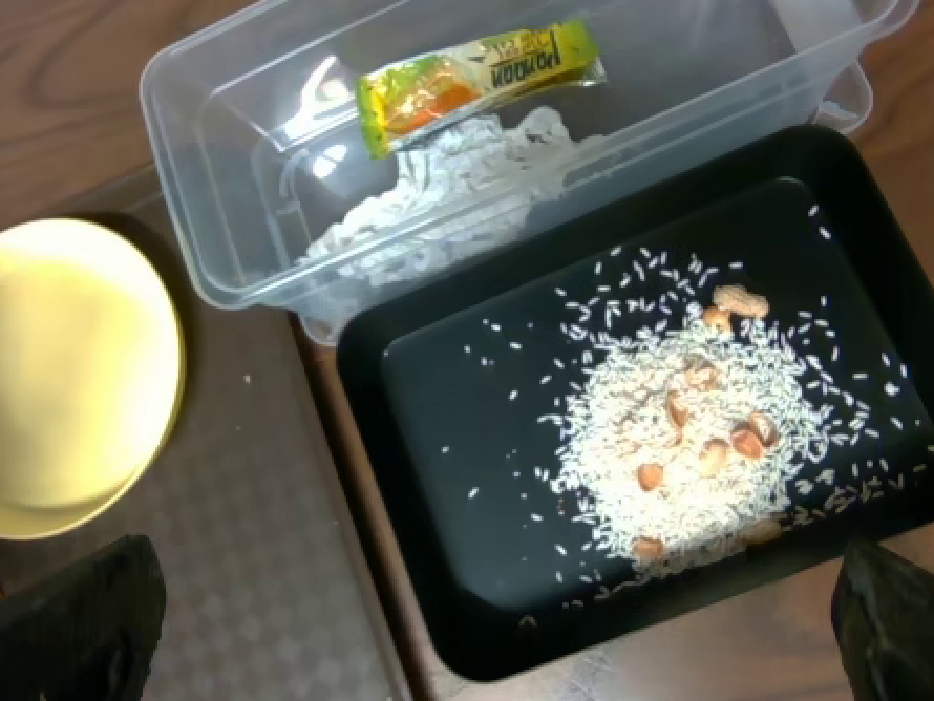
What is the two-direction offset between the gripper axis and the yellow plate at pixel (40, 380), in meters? Move 0.275 m left and 0.117 m down.
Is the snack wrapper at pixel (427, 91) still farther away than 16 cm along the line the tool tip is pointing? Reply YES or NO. YES
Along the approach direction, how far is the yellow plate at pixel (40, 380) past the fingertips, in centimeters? Roughly 29.3 cm.
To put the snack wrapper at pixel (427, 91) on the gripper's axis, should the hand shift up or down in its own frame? Go up.
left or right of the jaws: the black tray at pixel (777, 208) Right!
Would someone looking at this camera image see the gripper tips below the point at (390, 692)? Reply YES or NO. NO.
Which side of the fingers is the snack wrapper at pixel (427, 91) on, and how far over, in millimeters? It's 36 mm left.
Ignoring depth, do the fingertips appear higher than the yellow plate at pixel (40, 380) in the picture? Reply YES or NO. NO.
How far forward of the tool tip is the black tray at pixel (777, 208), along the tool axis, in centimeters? 28.5 cm along the approach axis.
